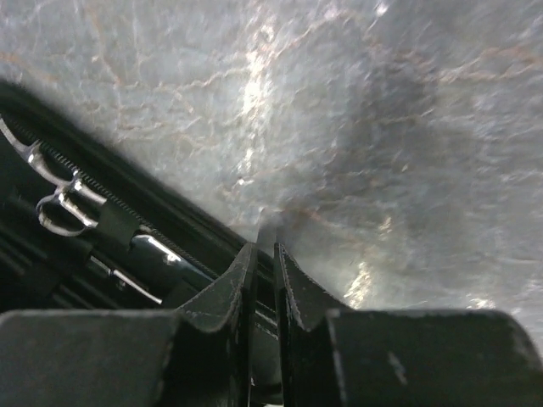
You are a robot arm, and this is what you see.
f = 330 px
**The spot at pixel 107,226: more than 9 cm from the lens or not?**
yes

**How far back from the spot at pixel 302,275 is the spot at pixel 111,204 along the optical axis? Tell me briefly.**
Around 5.0 cm, I think.

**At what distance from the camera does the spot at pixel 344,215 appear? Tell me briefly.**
13.4 cm, roughly.

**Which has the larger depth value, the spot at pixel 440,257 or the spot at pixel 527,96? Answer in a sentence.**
That would be the spot at pixel 440,257.

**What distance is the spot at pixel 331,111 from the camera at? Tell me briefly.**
Somewhere near 11.4 cm.

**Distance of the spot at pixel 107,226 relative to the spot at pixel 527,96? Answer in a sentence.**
The distance is about 17.6 cm.

